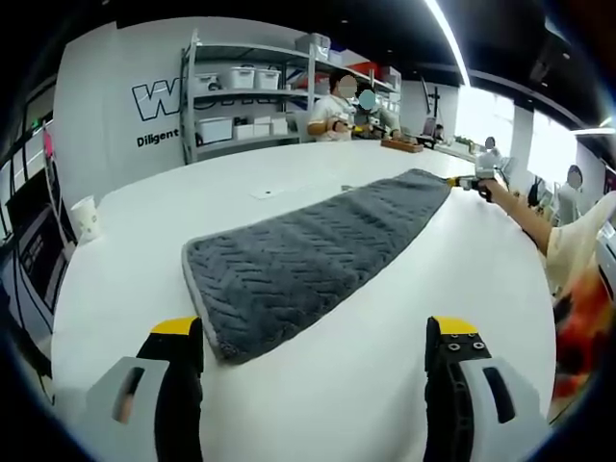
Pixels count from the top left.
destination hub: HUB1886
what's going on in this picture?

a long dark grey fuzzy cloth lies across a white table in a bright workspace, with people and storage shelves in the background and gripper jaws in the foreground.

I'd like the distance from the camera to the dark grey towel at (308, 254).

Around 22.6 cm.

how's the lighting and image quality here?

it's brightly lit with washed-out windows, and the picture is a bit soft with wide-angle distortion.

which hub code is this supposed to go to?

HUB1886

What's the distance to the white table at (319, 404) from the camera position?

Depth: 10.2 cm.

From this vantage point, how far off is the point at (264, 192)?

Roughly 42.6 cm.

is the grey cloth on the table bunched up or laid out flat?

laid out flat

